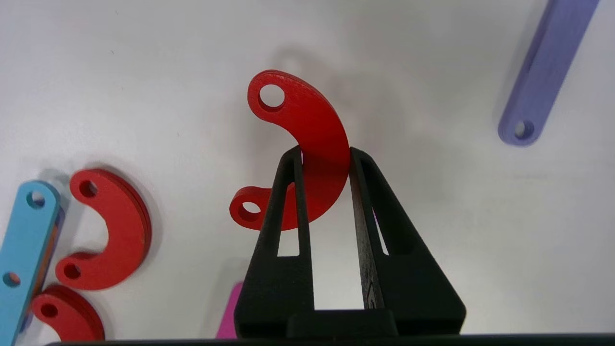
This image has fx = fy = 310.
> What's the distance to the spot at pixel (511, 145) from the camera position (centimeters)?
Its depth is about 16.1 cm.
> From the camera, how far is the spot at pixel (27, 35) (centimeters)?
Somewhere near 15.6 cm.
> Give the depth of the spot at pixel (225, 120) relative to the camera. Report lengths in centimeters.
Maybe 16.1 cm.
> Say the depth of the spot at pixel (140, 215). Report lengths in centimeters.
Roughly 16.4 cm.
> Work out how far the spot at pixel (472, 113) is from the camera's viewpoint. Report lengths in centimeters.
15.8 cm.
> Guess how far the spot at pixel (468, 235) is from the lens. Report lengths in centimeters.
I'd estimate 17.0 cm.
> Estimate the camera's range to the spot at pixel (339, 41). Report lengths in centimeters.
The depth is 15.3 cm.
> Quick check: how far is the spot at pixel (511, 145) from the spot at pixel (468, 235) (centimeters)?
I get 5.3 cm.
